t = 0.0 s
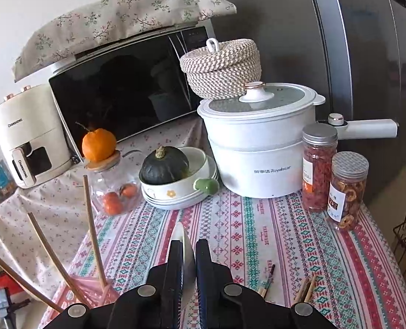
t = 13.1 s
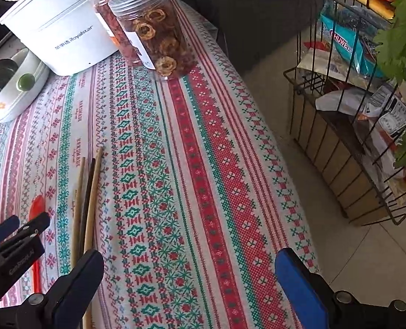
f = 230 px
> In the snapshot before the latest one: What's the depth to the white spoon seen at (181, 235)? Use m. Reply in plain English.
The camera is separated from the white spoon seen at (181, 235) by 0.115 metres.
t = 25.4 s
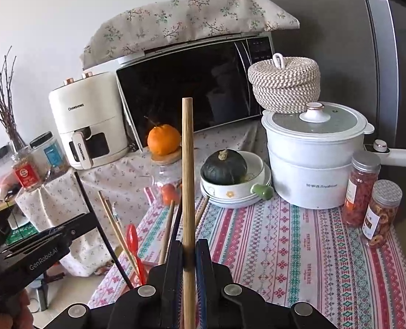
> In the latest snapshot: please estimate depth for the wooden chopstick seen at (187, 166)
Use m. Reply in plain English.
The distance from the camera to the wooden chopstick seen at (187, 166) comes out to 0.125 metres.
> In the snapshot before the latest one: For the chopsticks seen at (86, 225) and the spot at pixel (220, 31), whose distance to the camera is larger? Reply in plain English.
Of the chopsticks seen at (86, 225) and the spot at pixel (220, 31), the more remote from the camera is the spot at pixel (220, 31).
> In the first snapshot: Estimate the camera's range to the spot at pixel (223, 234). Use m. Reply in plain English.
The spot at pixel (223, 234) has a depth from the camera of 0.373 metres.
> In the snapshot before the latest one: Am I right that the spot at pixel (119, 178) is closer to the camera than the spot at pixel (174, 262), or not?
no
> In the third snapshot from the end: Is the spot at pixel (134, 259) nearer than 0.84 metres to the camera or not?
yes
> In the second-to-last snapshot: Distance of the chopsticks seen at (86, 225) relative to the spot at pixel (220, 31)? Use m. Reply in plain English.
Measured point to point, the spot at pixel (220, 31) and the chopsticks seen at (86, 225) are 0.486 metres apart.
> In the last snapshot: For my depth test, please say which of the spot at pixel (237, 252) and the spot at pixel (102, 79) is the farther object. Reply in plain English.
When the spot at pixel (237, 252) and the spot at pixel (102, 79) are compared by camera distance, the farther is the spot at pixel (102, 79).
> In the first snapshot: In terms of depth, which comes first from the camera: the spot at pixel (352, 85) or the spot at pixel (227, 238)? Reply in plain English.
Of the spot at pixel (352, 85) and the spot at pixel (227, 238), the lower depth value goes to the spot at pixel (227, 238).
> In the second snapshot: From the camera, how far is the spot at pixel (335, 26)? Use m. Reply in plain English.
Seen from the camera, the spot at pixel (335, 26) lies at a depth of 0.185 metres.
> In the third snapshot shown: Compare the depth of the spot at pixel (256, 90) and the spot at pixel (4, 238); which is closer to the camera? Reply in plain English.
In the comparison between the spot at pixel (256, 90) and the spot at pixel (4, 238), the closer to the camera is the spot at pixel (256, 90).
